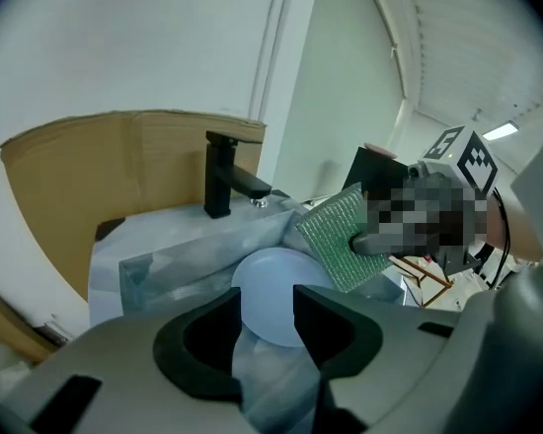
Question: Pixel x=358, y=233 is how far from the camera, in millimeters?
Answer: 154

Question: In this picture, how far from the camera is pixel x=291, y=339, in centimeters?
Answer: 24.5

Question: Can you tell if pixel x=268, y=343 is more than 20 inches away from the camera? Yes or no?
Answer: no

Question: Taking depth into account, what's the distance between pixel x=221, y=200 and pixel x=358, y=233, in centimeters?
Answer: 24.5

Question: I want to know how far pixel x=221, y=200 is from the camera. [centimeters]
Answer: 28.9

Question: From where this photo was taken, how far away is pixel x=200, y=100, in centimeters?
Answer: 25.6

